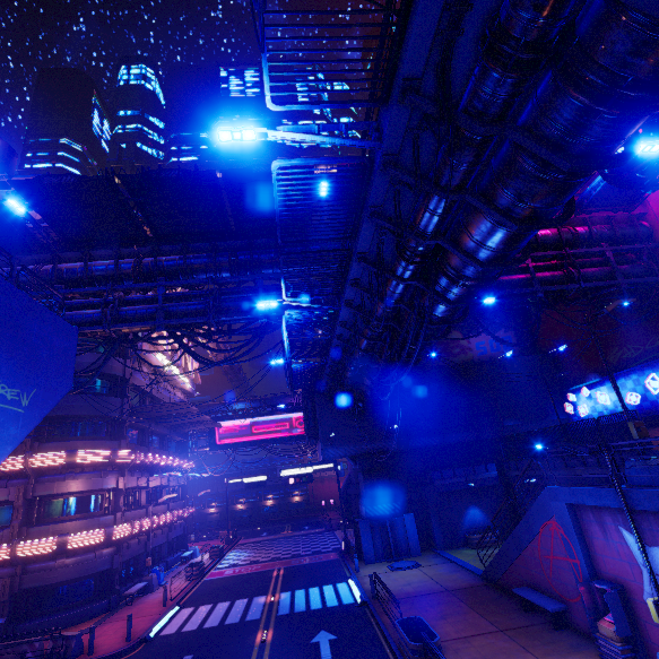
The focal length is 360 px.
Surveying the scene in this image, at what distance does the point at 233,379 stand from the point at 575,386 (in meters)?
49.8

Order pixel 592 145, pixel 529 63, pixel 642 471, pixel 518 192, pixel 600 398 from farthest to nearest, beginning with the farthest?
pixel 600 398
pixel 642 471
pixel 518 192
pixel 592 145
pixel 529 63

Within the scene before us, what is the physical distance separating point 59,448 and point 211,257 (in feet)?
51.0

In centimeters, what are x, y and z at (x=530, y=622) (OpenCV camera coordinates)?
(750, 1095, 1329)

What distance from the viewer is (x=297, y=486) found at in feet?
214

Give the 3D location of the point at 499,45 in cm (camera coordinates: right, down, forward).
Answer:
(236, -396, 527)

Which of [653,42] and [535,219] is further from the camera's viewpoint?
[535,219]

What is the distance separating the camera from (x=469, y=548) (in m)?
24.6

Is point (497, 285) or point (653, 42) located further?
point (497, 285)

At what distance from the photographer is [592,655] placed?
10.8 meters

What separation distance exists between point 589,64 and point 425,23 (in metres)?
2.34

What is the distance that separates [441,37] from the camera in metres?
5.84

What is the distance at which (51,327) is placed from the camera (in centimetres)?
1398

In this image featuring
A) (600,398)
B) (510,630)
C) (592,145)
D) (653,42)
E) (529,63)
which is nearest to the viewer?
(653,42)

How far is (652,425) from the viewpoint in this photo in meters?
24.0

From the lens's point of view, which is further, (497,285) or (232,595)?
(232,595)

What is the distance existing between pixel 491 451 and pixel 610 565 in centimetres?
1981

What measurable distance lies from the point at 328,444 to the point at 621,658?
62.1ft

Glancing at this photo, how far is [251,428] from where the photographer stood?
151 ft

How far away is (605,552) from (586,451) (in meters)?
4.08

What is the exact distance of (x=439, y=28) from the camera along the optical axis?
572 centimetres

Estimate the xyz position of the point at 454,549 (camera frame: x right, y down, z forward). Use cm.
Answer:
(872, 1538, 2485)

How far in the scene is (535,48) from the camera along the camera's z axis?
5175 millimetres
